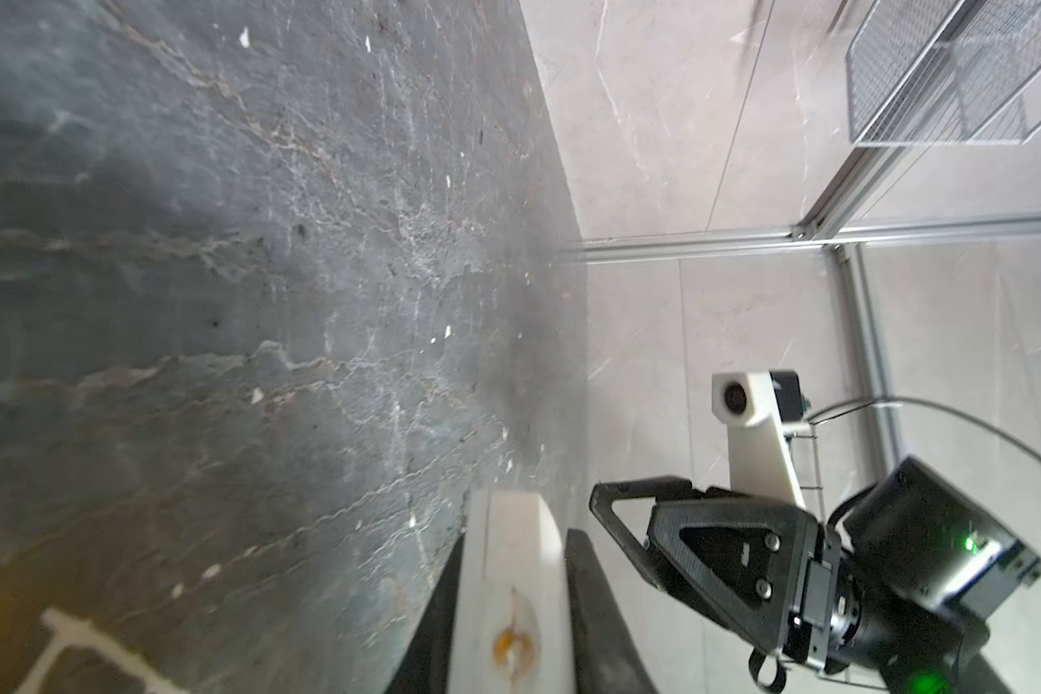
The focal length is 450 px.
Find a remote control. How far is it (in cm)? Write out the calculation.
Location: (508, 608)
Edges: (455, 608), (569, 608)
Apparent size = 569 - 455 = 114 px
Physical size ≈ 1.7 cm
Depth = focal length * physical size / apparent size = 450 * 1.7 / 114 = 6.7 cm
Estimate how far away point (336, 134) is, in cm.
13.9
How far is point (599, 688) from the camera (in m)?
0.06
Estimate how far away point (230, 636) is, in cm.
9.8
